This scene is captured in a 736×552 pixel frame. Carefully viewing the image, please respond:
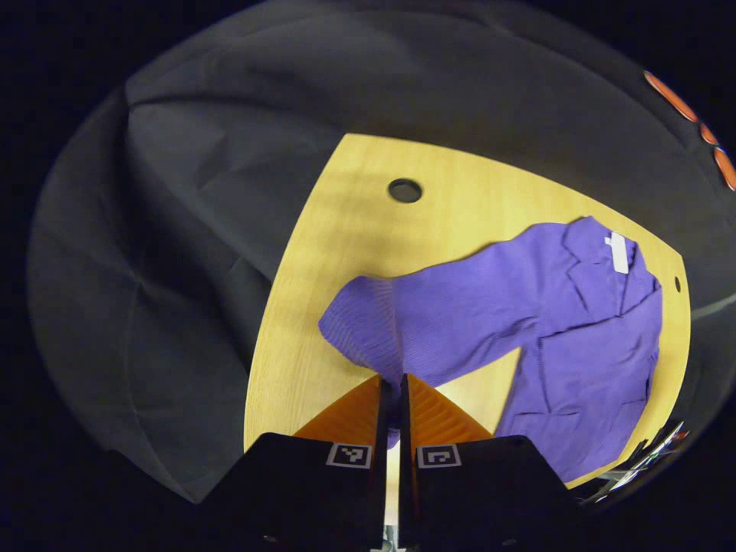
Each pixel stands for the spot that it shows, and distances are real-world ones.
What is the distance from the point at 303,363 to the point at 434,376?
159 millimetres

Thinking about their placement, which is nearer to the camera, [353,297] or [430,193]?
[353,297]

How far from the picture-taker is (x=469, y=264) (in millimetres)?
310

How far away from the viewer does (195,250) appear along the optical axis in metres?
0.514

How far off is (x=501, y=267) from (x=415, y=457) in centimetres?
31.3

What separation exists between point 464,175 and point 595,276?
30.8 cm

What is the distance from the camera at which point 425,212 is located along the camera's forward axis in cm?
34.8

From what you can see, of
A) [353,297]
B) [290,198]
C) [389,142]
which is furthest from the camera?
[290,198]

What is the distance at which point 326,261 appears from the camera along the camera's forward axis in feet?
1.066

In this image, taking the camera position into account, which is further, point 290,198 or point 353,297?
point 290,198

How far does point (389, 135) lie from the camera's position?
38.9cm

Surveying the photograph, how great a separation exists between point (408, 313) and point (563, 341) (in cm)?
23.5

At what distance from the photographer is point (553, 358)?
24.5cm

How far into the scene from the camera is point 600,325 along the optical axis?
243 millimetres

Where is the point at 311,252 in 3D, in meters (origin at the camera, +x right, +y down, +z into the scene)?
(-0.078, -0.036, 0.330)

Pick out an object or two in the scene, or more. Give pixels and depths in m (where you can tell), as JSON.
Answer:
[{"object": "wooden table", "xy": [361, 229], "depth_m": 0.341}, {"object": "white label", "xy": [618, 251]}, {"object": "purple garment", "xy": [576, 337], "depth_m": 0.252}]

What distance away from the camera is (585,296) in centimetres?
27.5

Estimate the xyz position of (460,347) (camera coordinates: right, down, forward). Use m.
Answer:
(0.113, 0.101, 0.276)
